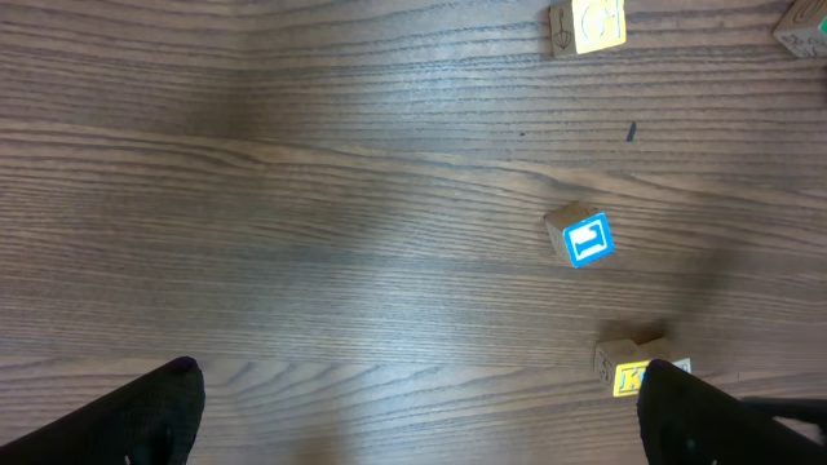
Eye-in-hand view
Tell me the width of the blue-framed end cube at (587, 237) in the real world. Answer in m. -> Around 0.031 m
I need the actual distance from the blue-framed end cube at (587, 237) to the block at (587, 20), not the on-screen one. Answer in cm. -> Around 13.0 cm
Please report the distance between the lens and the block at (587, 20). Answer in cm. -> Around 23.2 cm
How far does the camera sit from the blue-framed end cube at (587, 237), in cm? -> Around 27.5 cm
